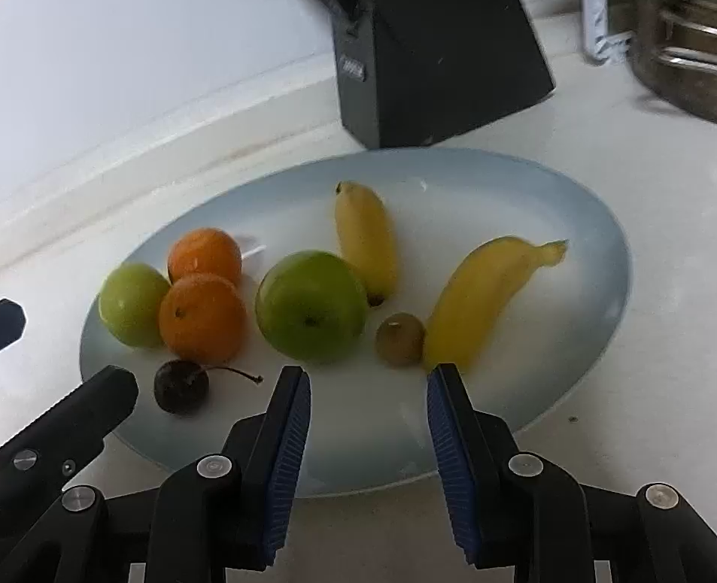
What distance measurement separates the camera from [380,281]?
0.746ft

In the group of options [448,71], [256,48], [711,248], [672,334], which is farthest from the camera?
[256,48]

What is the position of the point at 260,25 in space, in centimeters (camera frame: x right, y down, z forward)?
(-8.4, -22.3, 34.1)

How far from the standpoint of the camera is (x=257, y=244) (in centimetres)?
30.0

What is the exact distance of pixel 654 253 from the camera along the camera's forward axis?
0.222 m

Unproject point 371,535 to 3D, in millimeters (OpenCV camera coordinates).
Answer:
(5, 98, 167)

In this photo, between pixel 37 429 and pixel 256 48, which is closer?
pixel 37 429

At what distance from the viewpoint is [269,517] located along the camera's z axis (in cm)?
7.4

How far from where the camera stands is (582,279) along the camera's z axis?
210 mm

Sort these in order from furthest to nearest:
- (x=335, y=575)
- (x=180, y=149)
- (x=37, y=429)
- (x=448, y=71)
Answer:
(x=180, y=149), (x=448, y=71), (x=335, y=575), (x=37, y=429)

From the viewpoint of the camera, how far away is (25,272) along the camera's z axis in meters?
0.379

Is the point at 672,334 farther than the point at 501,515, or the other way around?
the point at 672,334

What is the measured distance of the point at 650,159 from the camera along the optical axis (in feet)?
0.900

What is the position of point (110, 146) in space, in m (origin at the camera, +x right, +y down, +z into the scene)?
(-0.230, -0.130, 0.371)

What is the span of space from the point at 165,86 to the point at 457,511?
398 millimetres

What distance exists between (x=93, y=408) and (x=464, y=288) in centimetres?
15.5

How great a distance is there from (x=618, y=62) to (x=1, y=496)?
0.547 m

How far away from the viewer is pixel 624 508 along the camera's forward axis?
67 millimetres

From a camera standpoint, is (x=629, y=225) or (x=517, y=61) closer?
(x=629, y=225)

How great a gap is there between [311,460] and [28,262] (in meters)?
0.394

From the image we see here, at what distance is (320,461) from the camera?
185 millimetres

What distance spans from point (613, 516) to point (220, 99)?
0.408 m

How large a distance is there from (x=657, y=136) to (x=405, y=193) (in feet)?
0.683
